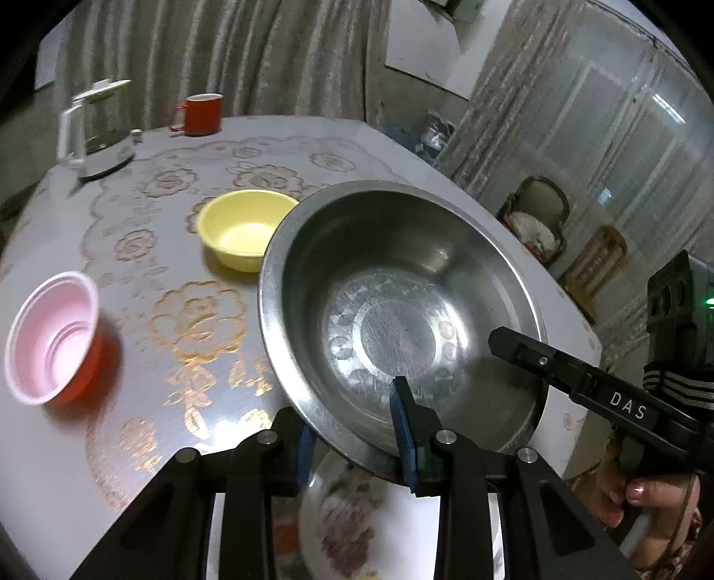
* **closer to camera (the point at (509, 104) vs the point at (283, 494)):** The point at (283, 494)
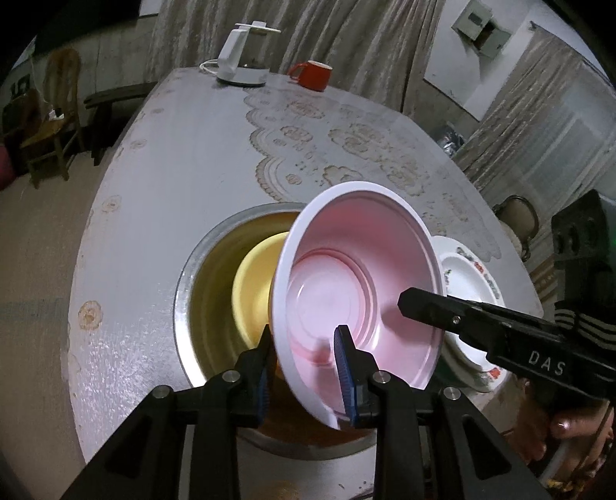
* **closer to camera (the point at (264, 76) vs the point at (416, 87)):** The point at (264, 76)
